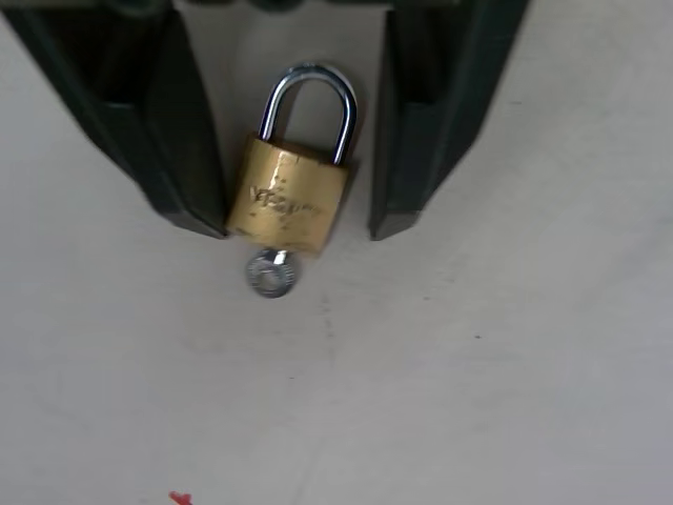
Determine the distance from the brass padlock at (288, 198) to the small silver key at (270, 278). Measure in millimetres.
26
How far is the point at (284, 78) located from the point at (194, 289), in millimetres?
58
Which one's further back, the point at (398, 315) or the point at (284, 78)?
point at (398, 315)
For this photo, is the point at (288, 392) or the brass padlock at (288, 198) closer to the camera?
brass padlock at (288, 198)
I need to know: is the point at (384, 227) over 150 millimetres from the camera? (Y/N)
N
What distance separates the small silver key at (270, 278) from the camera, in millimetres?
107
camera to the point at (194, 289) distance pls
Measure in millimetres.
110
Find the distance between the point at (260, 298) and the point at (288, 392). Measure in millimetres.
31
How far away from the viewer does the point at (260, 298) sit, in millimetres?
110
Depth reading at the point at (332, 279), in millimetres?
108
